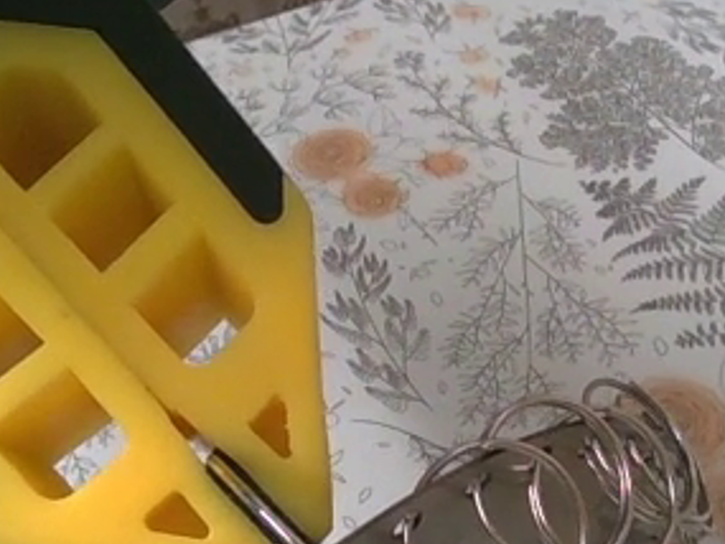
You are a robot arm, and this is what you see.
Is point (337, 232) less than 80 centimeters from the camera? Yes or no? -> Yes
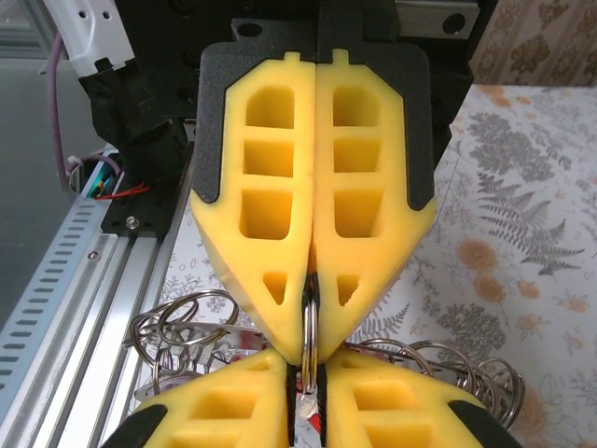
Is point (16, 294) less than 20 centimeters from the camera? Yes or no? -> No
